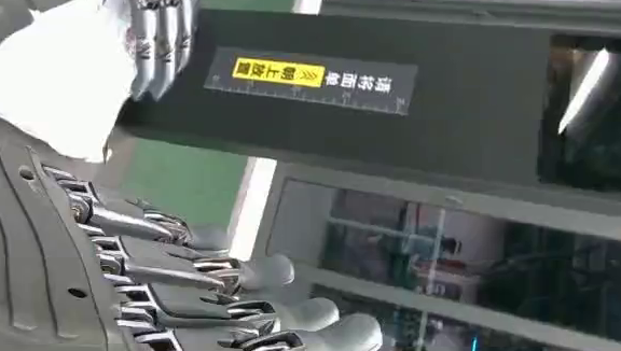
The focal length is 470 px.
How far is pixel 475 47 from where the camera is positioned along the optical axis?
40.7 cm

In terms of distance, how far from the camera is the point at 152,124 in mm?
460

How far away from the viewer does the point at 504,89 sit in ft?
1.285

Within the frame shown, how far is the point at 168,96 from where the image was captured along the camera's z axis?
462 millimetres

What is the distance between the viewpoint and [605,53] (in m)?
0.380

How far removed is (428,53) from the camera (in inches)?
16.31

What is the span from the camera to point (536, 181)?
36.5 centimetres

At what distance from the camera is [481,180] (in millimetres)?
377

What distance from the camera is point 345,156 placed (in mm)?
406
